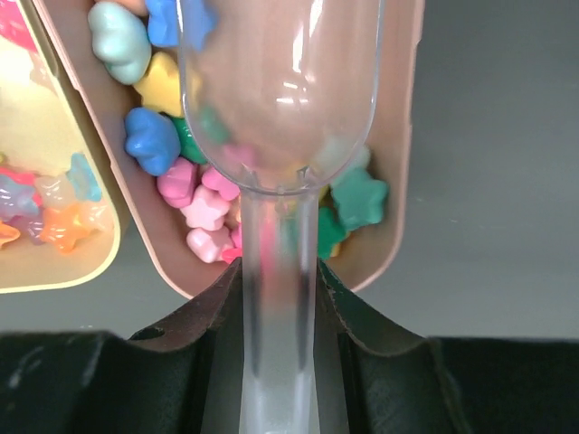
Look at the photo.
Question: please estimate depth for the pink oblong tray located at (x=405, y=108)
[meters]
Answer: 0.129 m

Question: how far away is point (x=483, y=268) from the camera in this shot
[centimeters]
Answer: 21.7 cm

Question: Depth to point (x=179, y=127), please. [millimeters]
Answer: 136 mm

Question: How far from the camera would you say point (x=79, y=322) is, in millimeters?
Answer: 223 mm

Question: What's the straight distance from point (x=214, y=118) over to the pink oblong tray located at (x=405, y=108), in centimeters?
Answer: 7.3 cm

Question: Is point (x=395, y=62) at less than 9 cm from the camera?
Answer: no

